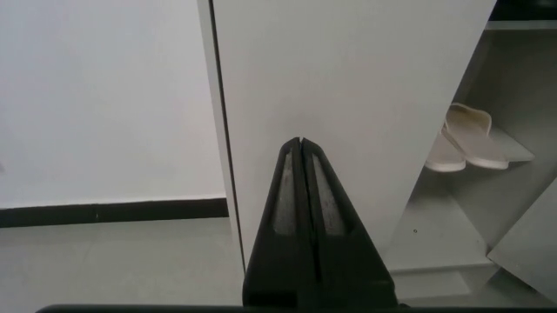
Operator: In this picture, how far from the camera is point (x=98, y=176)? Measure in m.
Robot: The depth is 0.627 m.
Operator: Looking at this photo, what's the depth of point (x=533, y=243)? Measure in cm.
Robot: Maybe 42.6 cm.
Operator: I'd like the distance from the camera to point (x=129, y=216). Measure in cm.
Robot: It's 69.3 cm away.
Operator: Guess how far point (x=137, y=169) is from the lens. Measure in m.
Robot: Around 0.621 m.
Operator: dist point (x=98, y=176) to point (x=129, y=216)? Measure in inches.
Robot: Estimated: 4.9 in.
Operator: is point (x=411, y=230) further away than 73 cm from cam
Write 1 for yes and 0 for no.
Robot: 0
